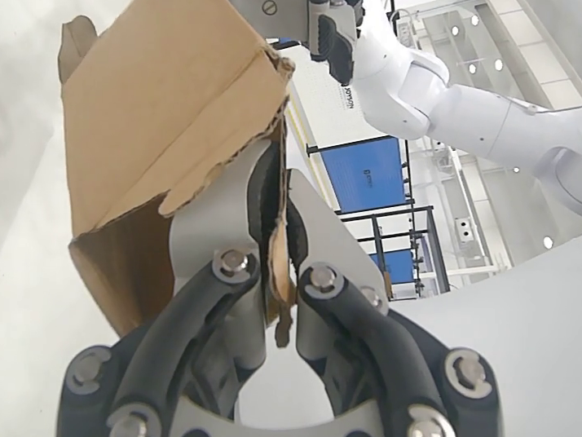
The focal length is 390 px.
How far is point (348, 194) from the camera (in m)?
4.495
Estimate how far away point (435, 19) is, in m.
6.197
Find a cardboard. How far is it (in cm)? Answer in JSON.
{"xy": [178, 86], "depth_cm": 11.6}
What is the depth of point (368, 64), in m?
0.427
